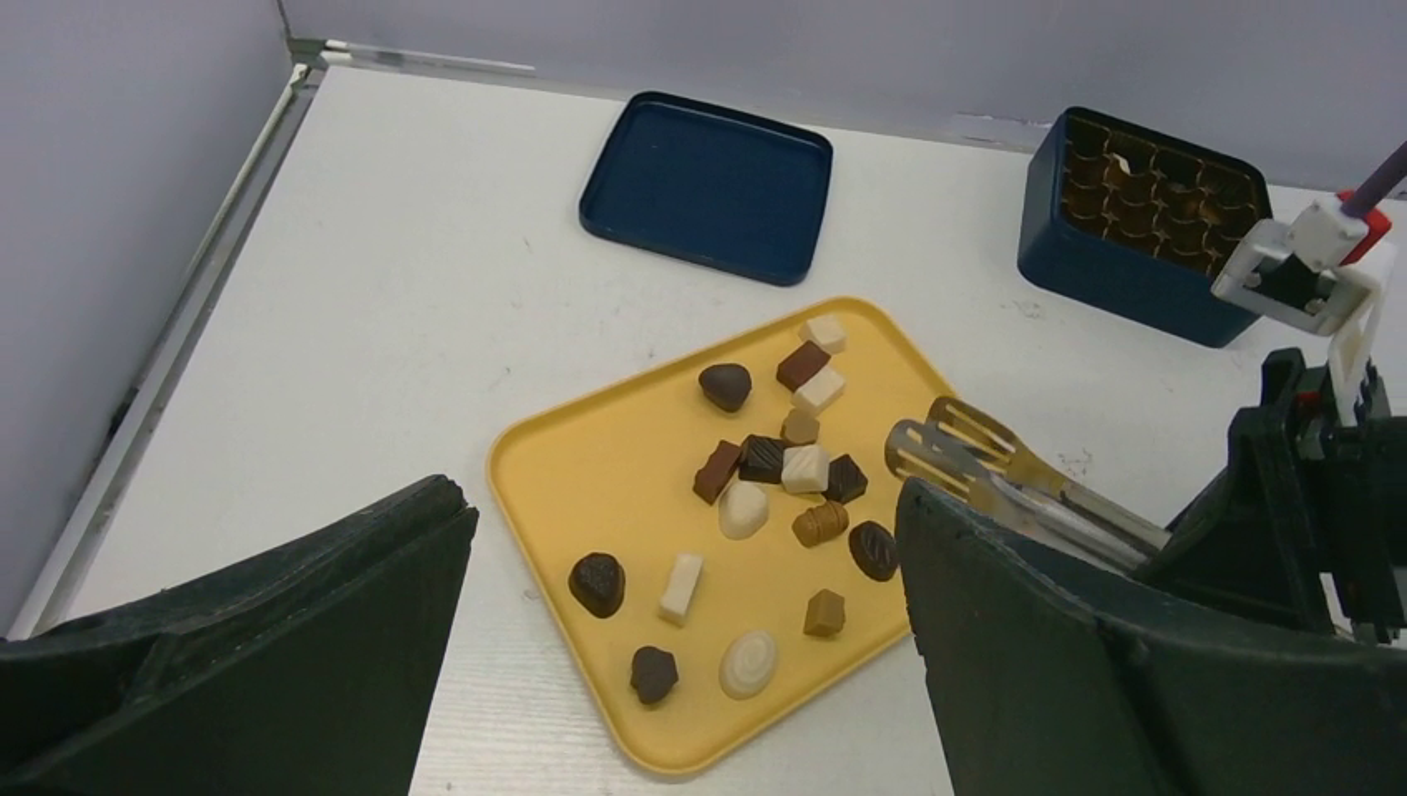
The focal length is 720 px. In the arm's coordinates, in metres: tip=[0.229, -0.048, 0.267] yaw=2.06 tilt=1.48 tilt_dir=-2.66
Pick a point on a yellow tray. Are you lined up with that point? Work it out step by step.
Yellow tray: at (593, 465)
Spot straight below the gripper: (615, 719)
Gap right in the image ≈ -0.024 m
Gap up in the image ≈ 0.146 m
Image right, in the arm's axes = (cos(yaw), sin(yaw)) = (cos(2.06), sin(2.06)) = (-0.470, 0.883)
Image up, in the arm's axes = (-sin(yaw), cos(yaw)) = (-0.883, -0.470)
Move = gap right · image right + gap up · image up = -0.024 · (-0.470, 0.883) + 0.146 · (-0.883, -0.470) = (-0.118, -0.090) m
Goal = tip + move = (0.229, -0.048) + (-0.118, -0.090) = (0.111, -0.138) m
Length of the move = √((-0.118)² + (-0.090)²) = 0.148 m
Lined up (within 0.02 m)? 0.148 ≥ 0.02, so no
